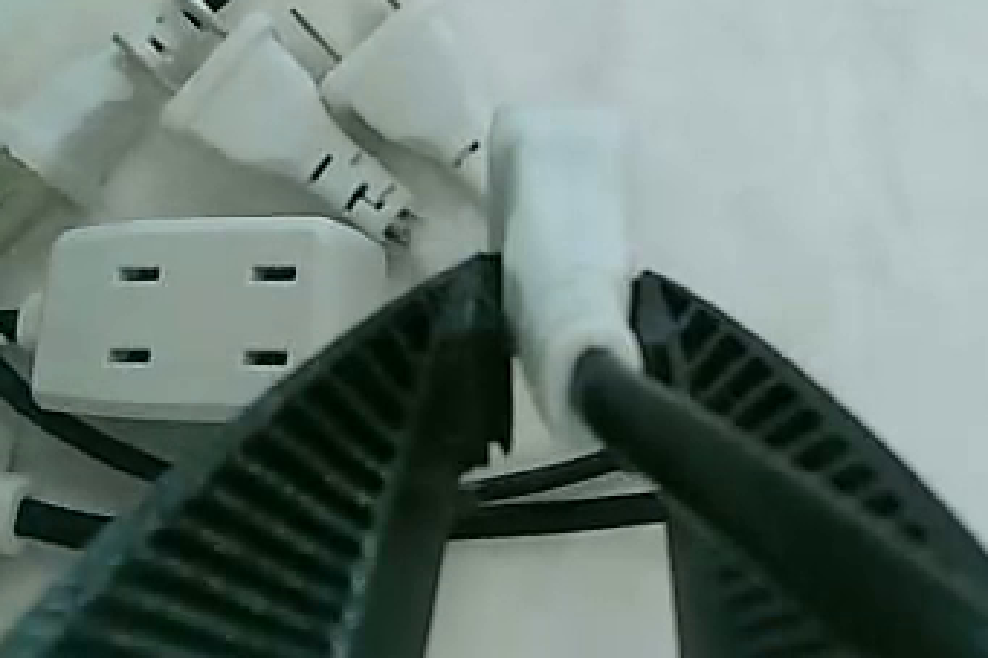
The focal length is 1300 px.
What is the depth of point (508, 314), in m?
0.12
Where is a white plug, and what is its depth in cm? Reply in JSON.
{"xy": [554, 192], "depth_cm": 12.9}
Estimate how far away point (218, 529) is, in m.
0.09
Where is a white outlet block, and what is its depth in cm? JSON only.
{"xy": [207, 311], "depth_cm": 18.6}
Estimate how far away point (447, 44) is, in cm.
20.2
